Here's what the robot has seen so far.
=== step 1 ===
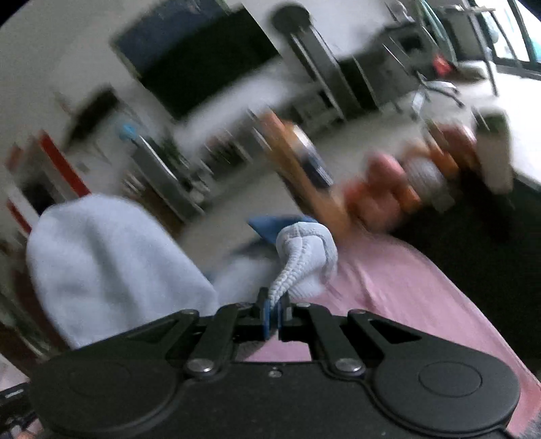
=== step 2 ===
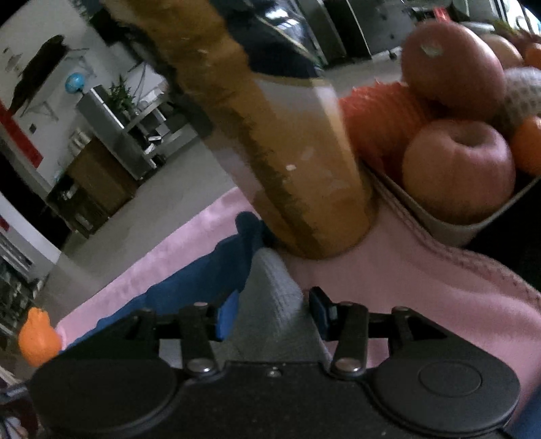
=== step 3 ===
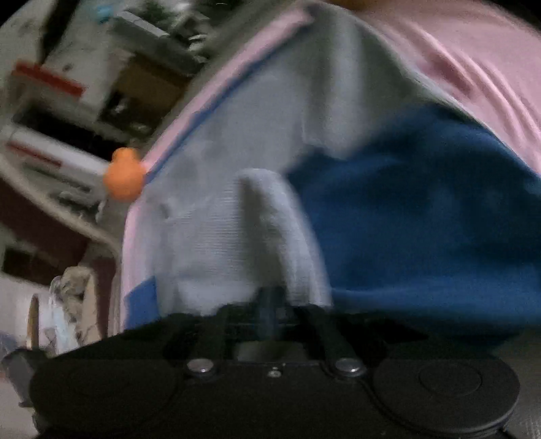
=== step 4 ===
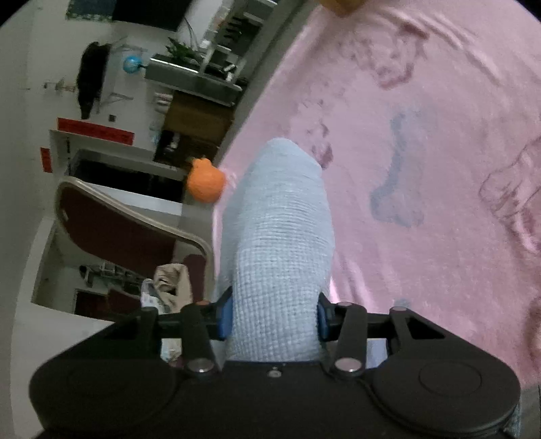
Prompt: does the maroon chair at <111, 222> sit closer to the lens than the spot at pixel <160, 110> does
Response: yes

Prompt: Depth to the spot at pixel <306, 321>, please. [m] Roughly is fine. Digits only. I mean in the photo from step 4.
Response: 0.1

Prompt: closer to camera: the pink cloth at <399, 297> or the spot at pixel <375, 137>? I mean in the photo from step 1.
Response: pink cloth at <399, 297>

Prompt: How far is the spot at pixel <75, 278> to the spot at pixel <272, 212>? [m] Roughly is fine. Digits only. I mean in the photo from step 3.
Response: 0.6

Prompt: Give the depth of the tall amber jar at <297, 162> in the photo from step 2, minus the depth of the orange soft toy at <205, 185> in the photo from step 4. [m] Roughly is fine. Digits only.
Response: -0.5

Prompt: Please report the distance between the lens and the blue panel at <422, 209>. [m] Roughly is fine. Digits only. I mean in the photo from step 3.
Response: 0.1

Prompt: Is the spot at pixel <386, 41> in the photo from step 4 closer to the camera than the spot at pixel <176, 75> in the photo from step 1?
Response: yes

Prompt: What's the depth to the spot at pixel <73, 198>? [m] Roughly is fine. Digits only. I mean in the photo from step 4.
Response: 0.5

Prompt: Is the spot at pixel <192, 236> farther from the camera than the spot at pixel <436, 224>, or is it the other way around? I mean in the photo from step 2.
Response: spot at pixel <192, 236>

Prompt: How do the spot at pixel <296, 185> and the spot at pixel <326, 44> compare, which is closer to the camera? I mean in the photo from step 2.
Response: spot at pixel <296, 185>

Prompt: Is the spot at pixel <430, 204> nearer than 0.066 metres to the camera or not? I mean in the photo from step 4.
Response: no

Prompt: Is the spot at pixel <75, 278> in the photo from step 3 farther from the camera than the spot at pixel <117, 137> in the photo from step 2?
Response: no

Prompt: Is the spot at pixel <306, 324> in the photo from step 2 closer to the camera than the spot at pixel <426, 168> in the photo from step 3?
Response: no

